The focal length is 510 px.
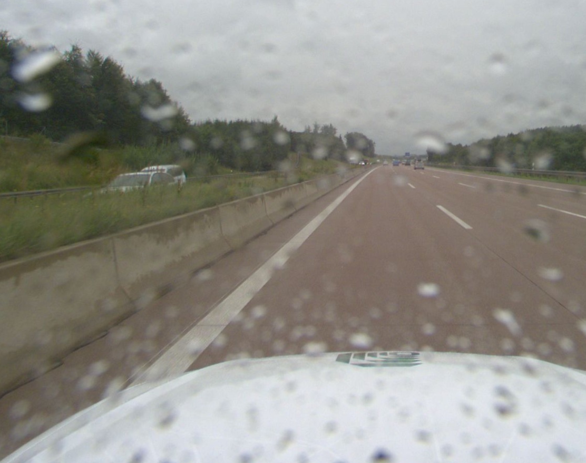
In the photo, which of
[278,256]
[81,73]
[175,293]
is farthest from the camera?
[81,73]

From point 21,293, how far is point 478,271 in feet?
16.9

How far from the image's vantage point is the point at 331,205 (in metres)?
17.9

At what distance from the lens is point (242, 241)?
389 inches

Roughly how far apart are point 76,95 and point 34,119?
267 inches

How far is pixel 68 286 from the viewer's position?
16.2 ft

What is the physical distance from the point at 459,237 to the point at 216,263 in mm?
4719

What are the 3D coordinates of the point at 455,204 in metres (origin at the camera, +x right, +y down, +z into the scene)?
(5.69, -0.90, 17.12)

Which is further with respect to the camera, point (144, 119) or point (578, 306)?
point (144, 119)

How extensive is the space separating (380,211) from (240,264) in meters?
8.08

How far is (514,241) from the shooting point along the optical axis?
29.9 ft

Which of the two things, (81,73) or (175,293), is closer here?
(175,293)

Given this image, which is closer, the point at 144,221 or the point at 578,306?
the point at 578,306

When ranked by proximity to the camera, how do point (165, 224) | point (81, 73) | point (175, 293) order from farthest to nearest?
point (81, 73) > point (165, 224) > point (175, 293)

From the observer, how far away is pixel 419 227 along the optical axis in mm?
11580

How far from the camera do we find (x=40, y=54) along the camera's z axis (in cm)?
6496

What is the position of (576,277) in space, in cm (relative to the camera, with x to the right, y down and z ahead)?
(368, 60, 624)

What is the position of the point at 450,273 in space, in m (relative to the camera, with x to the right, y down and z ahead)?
(2.15, 0.56, 6.77)

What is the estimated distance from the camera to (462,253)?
8179 millimetres

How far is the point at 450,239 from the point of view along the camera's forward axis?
968 centimetres

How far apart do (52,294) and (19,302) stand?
0.36 meters

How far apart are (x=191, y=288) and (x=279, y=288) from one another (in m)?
1.07

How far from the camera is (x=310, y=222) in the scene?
13.1 metres
